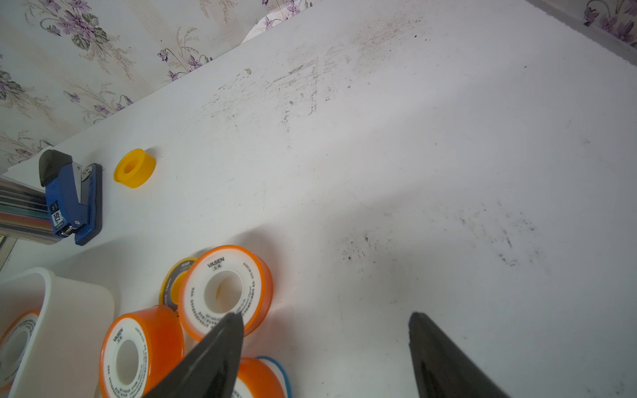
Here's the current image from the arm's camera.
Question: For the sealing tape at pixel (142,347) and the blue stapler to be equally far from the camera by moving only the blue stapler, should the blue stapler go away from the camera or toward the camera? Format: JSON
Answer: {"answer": "toward the camera"}

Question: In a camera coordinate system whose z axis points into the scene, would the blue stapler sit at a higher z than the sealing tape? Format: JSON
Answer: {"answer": "yes"}

